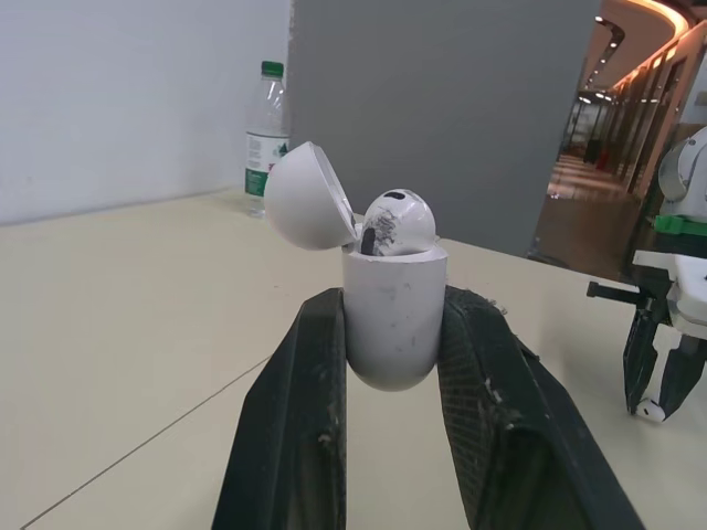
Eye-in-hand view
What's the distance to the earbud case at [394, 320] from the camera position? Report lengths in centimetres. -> 7.9 cm
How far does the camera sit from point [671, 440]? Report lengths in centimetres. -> 27.8 cm
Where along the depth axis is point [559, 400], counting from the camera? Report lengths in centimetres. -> 6.4 cm
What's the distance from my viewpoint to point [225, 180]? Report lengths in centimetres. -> 77.7 cm
